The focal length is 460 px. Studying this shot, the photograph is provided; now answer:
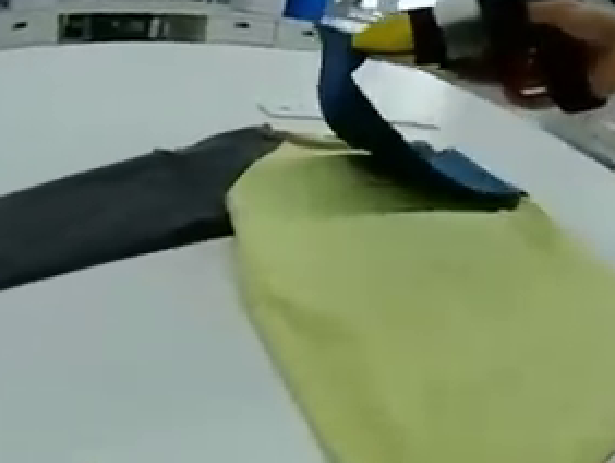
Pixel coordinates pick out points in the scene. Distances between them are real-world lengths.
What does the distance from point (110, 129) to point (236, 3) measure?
2463mm

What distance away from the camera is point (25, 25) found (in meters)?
1.764

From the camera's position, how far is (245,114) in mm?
558

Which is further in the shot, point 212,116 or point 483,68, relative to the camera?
point 212,116

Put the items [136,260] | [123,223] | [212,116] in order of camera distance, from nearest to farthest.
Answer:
1. [136,260]
2. [123,223]
3. [212,116]

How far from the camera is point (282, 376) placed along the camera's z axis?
0.208 metres

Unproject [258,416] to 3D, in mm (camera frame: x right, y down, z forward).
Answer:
(-22, 78, 184)

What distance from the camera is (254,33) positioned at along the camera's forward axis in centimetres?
238.3

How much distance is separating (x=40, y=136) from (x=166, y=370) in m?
0.345

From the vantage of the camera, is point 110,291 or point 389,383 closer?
point 389,383

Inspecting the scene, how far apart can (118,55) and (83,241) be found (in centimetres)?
70.1

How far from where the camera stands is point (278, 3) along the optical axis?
2.486m

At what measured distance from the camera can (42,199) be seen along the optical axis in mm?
302

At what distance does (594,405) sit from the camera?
21.7 centimetres

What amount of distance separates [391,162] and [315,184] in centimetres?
9.7

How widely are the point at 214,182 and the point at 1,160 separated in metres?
0.211

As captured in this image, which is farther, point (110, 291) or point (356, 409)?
point (110, 291)

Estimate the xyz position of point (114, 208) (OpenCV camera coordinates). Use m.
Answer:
(-0.137, -0.019, 0.307)

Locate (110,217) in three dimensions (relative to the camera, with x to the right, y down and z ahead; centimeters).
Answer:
(-13.5, -1.2, 29.6)

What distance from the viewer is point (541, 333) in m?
0.270

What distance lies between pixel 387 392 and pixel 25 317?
7.41 inches

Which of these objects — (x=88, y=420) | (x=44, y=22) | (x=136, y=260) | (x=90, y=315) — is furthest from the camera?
(x=44, y=22)

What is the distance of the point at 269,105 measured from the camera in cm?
61.3
